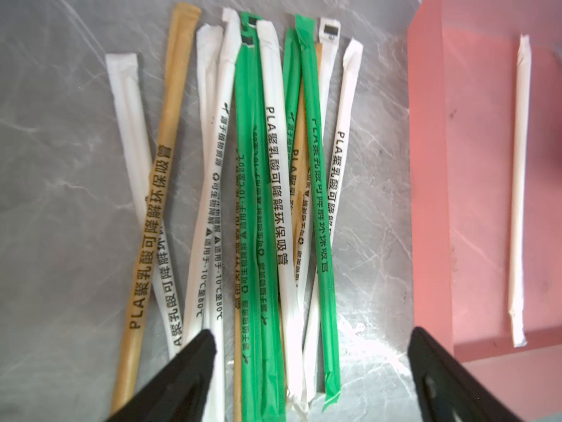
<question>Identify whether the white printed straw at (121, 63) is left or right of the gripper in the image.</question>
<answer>Should be left.</answer>
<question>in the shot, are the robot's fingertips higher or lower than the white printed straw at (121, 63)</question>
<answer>In the shot, the robot's fingertips appear lower than the white printed straw at (121, 63).</answer>
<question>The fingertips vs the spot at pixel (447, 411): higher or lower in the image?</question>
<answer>In the image, the fingertips appear higher than the spot at pixel (447, 411).</answer>
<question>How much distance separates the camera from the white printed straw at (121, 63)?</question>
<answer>Approximately 5.3 in.</answer>
